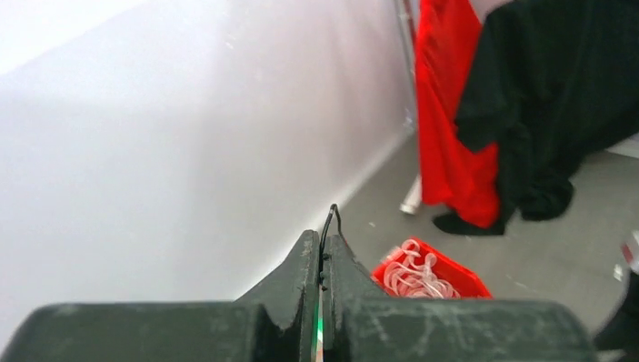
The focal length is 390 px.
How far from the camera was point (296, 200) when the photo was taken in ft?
2.932

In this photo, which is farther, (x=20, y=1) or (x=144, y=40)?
(x=144, y=40)

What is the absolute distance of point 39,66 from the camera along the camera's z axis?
0.520m

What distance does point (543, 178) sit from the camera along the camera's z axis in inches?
29.70

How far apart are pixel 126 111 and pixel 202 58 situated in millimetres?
151

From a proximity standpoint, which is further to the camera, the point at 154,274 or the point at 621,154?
the point at 621,154

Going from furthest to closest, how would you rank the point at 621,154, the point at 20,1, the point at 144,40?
1. the point at 621,154
2. the point at 144,40
3. the point at 20,1

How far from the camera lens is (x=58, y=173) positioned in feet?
1.849

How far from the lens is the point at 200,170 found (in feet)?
2.344

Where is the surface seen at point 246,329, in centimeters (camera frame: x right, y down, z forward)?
(-0.6, 1.3, 3.4)

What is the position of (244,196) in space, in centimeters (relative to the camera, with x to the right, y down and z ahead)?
(-15.1, 3.0, 79.2)

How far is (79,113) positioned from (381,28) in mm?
670

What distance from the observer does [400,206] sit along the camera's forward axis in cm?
90.1

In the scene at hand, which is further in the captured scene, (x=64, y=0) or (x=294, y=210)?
(x=294, y=210)

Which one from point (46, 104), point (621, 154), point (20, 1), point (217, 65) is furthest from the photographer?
point (621, 154)

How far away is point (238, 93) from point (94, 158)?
0.871 feet

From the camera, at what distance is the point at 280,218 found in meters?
0.876

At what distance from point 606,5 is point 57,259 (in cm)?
86.5

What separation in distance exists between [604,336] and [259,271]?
63.2 centimetres

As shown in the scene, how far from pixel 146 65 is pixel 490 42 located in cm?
50.5

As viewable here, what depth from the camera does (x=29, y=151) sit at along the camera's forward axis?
0.535m

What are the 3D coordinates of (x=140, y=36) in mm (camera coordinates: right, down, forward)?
(-267, -215, 593)

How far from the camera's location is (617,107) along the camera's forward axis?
0.646m
